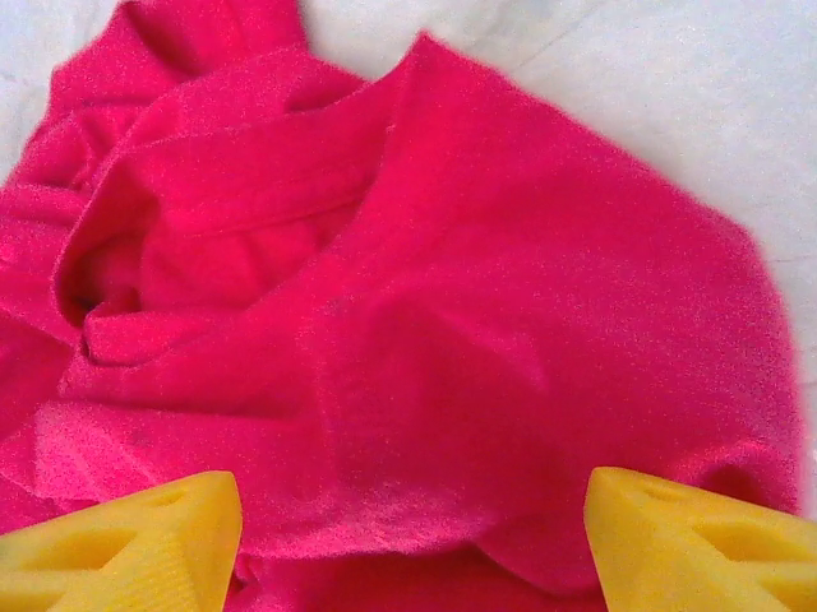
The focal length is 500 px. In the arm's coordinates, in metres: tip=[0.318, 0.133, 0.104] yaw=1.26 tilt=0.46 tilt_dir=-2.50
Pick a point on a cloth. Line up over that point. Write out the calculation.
Cloth: pixel (401, 300)
Where the gripper would land: (441, 452)
Offset right in the image ≈ -0.014 m
Offset up in the image ≈ 0.031 m
Image right, in the arm's axes = (cos(yaw), sin(yaw)) = (cos(1.26), sin(1.26)) = (0.306, 0.952)
Image up, in the arm's axes = (-sin(yaw), cos(yaw)) = (-0.952, 0.306)
Move = offset right × image right + offset up × image up = -0.014 × (0.306, 0.952) + 0.031 × (-0.952, 0.306) = (-0.034, -0.004) m
Goal = tip + move = (0.318, 0.133) + (-0.034, -0.004) = (0.284, 0.129) m
Length of the move = √((-0.034)² + (-0.004)²) = 0.034 m
Lined up already (within 0.02 m)? 0.034 ≥ 0.02, so no
